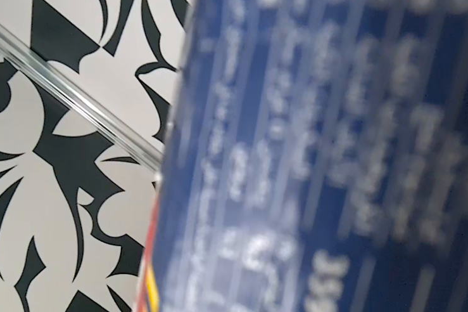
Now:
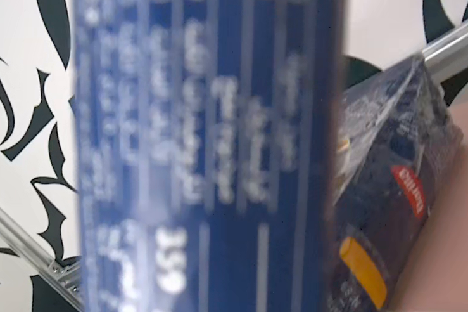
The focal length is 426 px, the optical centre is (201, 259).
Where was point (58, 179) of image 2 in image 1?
[158, 61]
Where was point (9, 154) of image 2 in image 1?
[110, 48]
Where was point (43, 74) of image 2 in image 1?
out of view
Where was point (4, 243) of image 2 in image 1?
[125, 152]
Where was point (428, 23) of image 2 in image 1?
out of view
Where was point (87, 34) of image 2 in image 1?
moved
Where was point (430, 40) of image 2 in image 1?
out of view
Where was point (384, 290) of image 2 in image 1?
out of view
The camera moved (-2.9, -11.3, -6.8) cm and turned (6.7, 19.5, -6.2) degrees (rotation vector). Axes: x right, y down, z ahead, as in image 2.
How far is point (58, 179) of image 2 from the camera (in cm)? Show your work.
Match in image 1: (158, 61)
Lens distortion: small, but non-square pixels can throw off triangulation
Depth by eye ≈ 76.0 cm
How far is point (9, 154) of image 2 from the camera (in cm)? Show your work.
Match in image 1: (110, 48)
Lens distortion: small, but non-square pixels can throw off triangulation
Depth by eye ≈ 75.6 cm
